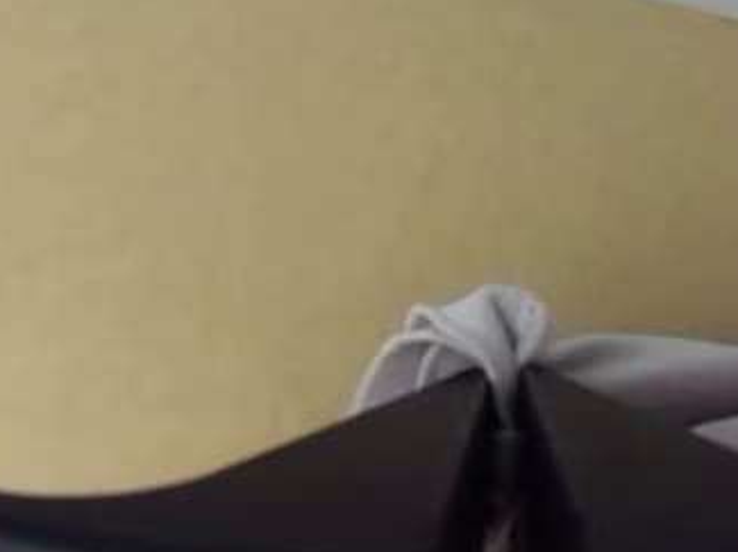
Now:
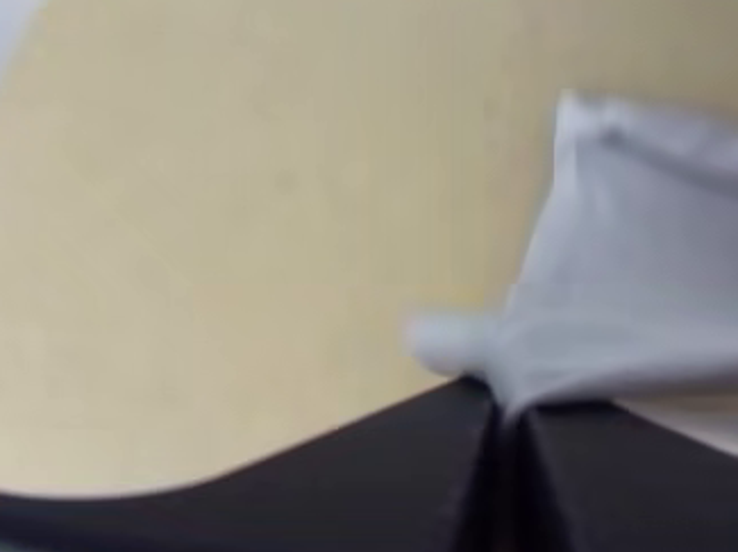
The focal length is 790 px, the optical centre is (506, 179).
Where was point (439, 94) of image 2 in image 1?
[254, 30]
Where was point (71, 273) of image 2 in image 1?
out of view
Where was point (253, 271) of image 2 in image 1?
[60, 147]
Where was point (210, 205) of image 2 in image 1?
[30, 96]
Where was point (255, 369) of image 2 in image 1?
[47, 224]
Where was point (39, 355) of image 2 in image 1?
out of view
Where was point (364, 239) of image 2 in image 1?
[168, 128]
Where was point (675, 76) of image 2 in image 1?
[480, 34]
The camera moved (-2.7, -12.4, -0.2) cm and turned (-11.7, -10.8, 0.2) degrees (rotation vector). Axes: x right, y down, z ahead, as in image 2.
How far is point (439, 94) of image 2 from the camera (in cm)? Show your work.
In image 1: (254, 30)
Lens distortion: too large to triangulate
Estimated depth ≈ 41.4 cm
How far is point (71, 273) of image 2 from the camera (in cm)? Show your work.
In image 1: out of view, so can't triangulate
Estimated depth ≈ 32.7 cm
